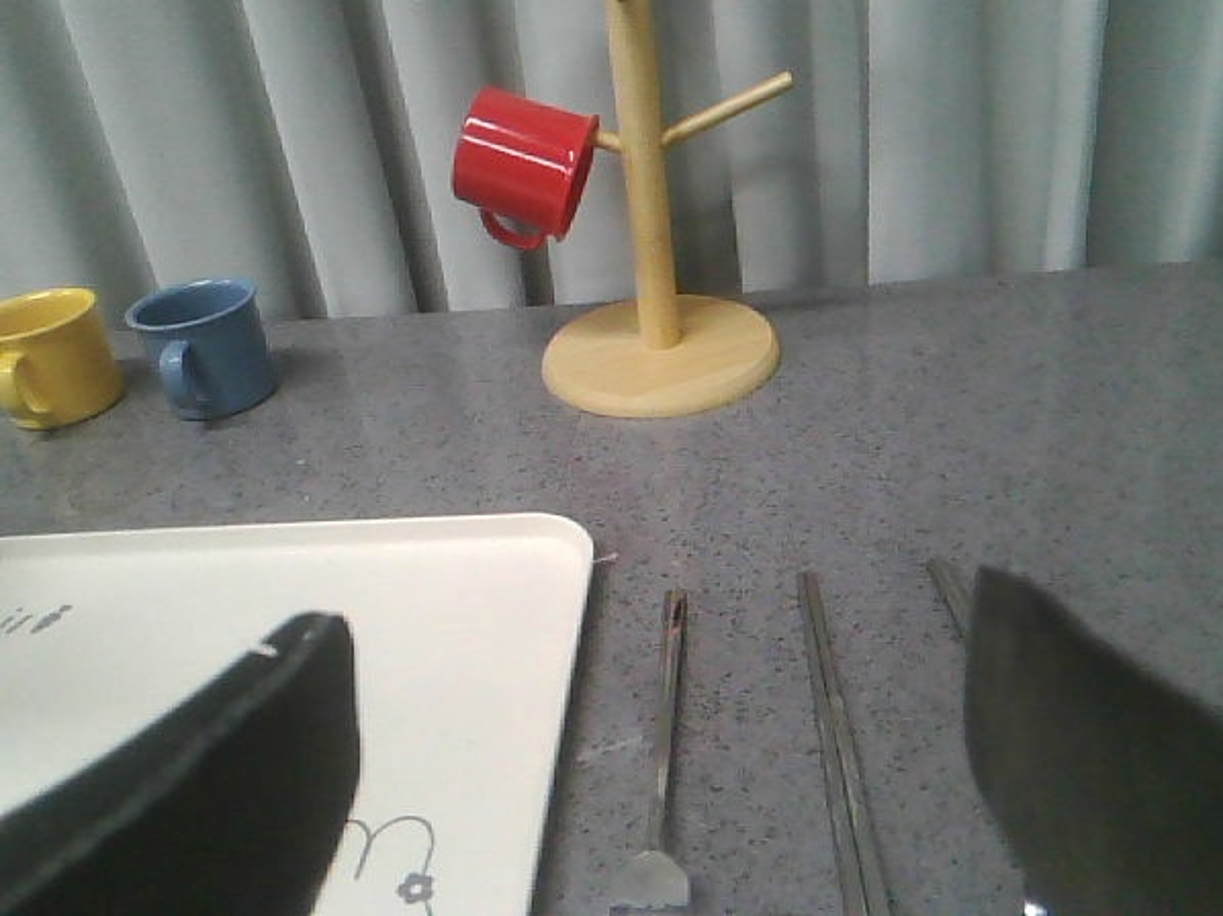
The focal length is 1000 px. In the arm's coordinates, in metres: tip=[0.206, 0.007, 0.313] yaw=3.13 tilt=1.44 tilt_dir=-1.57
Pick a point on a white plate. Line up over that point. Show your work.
White plate: at (119, 620)
Going straight down, the gripper lands: below the image
Offset right in the image ≈ -0.268 m
Offset up in the image ≈ 0.267 m
Image right, in the arm's axes = (cos(yaw), sin(yaw)) = (cos(3.13), sin(3.13)) = (-1.000, 0.012)
Image up, in the arm's axes = (-sin(yaw), cos(yaw)) = (-0.012, -1.000)
Move = offset right * image right + offset up * image up = -0.268 * (-1.000, 0.012) + 0.267 * (-0.012, -1.000) = (0.265, -0.270) m
Target = tip + move = (0.206, 0.007) + (0.265, -0.270) = (0.471, -0.263) m
Distance to move = sqrt(0.265^2 + (-0.270)^2) = 0.378 m
Lined up before moving (within 0.02 m)? 0.378 >= 0.02, so no
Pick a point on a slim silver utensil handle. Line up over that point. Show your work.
Slim silver utensil handle: at (675, 604)
Going straight down, the gripper lands: below the image
Offset right in the image ≈ -0.020 m
Offset up in the image ≈ 0.249 m
Image right, in the arm's axes = (cos(yaw), sin(yaw)) = (cos(3.13), sin(3.13)) = (-1.000, 0.012)
Image up, in the arm's axes = (-sin(yaw), cos(yaw)) = (-0.012, -1.000)
Move = offset right * image right + offset up * image up = -0.020 * (-1.000, 0.012) + 0.249 * (-0.012, -1.000) = (0.017, -0.249) m
Target = tip + move = (0.206, 0.007) + (0.017, -0.249) = (0.223, -0.242) m
Distance to move = sqrt(0.017^2 + (-0.249)^2) = 0.250 m
Lined up before moving (within 0.02 m)? 0.250 >= 0.02, so no
